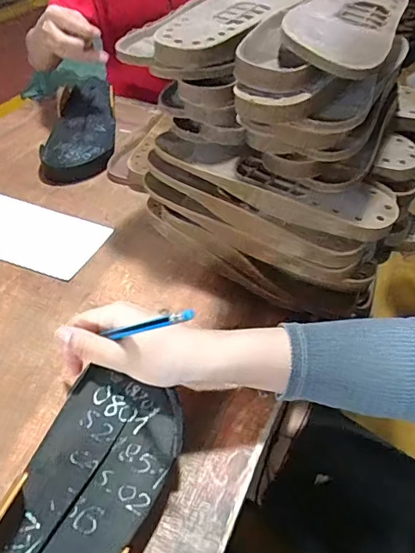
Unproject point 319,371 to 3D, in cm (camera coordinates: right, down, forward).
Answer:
(9.2, 7.8, 40.2)

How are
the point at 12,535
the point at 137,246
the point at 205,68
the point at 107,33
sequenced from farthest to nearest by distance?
1. the point at 107,33
2. the point at 137,246
3. the point at 205,68
4. the point at 12,535

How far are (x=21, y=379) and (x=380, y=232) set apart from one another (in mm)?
362

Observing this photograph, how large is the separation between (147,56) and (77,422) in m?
0.35

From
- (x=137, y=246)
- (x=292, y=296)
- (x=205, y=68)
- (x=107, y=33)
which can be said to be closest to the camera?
(x=205, y=68)

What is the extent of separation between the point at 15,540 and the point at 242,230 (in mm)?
327

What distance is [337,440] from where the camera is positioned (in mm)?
509

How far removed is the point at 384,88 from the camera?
0.51 meters

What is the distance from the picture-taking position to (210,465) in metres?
0.41

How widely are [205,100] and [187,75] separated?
3.0cm

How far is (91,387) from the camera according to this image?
15.12 inches

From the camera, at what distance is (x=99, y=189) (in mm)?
689

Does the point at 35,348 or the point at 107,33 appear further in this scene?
the point at 107,33

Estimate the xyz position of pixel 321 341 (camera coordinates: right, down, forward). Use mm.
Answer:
(94, 53, 405)

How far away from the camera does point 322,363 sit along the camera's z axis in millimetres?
402

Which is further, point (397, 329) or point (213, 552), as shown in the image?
point (397, 329)

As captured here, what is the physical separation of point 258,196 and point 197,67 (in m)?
0.14

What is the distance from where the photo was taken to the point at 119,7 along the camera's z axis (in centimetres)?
97.1

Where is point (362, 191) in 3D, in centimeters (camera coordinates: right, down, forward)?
(15.3, -8.5, 47.9)

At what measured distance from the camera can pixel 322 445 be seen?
0.50 m

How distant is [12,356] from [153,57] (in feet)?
1.05

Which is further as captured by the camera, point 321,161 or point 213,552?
point 321,161

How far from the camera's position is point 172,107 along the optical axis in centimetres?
50.8
